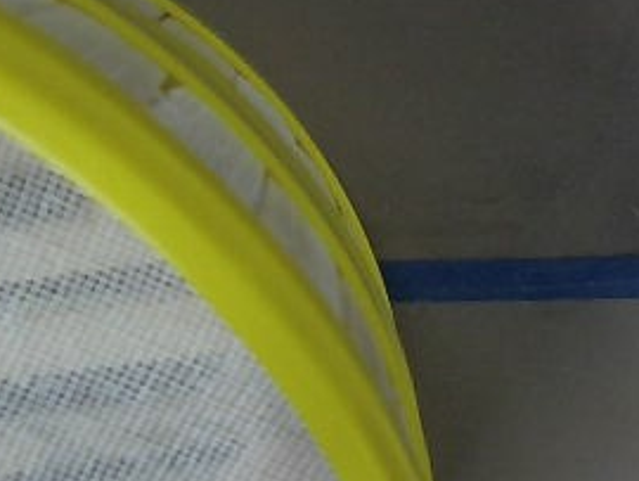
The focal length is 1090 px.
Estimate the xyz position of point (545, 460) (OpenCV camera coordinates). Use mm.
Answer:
(54, 52, 257)

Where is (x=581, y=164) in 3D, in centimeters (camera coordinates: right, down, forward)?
(5.7, -1.6, 23.7)

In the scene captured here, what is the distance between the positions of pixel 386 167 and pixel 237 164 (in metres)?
0.114

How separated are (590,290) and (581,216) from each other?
0.69 inches

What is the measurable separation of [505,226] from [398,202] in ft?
0.080

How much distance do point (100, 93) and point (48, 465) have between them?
67 mm

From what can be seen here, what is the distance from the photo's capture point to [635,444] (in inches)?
10.07

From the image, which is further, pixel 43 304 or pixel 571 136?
pixel 571 136

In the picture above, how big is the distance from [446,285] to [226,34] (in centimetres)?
7.3

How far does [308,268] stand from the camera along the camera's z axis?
119 millimetres

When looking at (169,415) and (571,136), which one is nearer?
(169,415)

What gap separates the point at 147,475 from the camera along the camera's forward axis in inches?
6.03

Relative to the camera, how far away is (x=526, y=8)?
0.227 meters

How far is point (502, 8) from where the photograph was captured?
227mm

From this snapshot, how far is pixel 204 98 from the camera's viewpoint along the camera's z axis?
13.8 cm

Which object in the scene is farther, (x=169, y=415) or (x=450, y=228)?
(x=450, y=228)

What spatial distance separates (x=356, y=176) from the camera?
0.237 metres

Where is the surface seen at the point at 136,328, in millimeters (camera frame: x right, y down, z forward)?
(-25, 12, 147)

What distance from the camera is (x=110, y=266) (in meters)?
0.145

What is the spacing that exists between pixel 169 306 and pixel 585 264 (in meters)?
0.126

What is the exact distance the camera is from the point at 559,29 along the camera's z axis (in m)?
0.229
